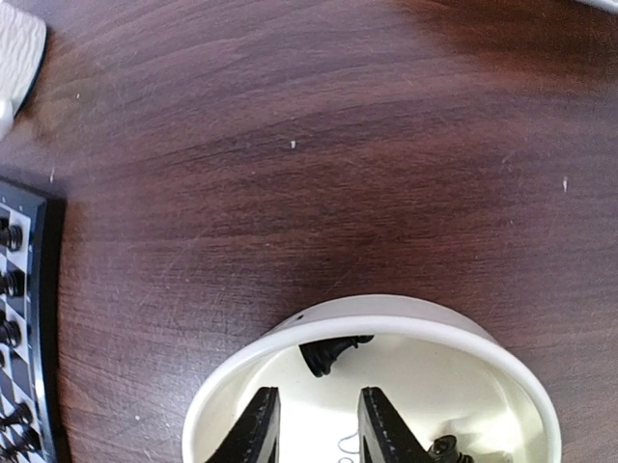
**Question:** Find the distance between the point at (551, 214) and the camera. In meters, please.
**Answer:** Close to 0.10 meters.

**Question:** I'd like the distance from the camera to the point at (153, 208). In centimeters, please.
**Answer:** I'd say 14 centimeters.

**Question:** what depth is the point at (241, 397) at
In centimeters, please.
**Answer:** The camera is 11 centimeters from the point at (241, 397).

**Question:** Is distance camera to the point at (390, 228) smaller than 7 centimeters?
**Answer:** no

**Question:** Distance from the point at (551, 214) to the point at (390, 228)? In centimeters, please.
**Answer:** They're about 6 centimeters apart.

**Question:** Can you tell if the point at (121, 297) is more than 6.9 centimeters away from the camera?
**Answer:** yes

